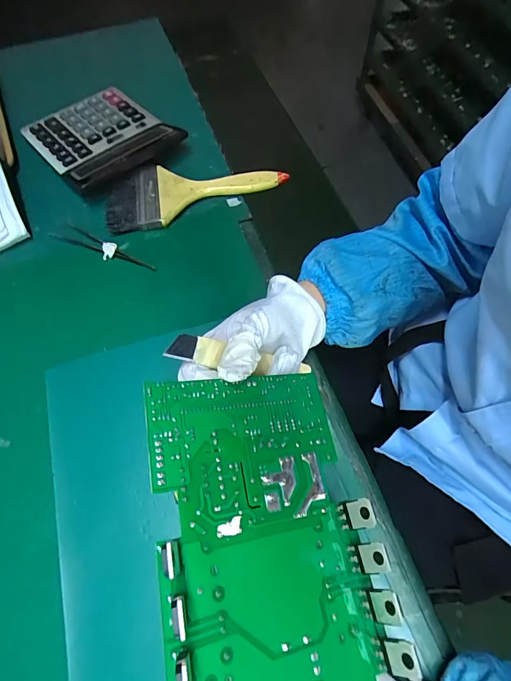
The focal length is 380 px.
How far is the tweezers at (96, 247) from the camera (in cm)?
41.4
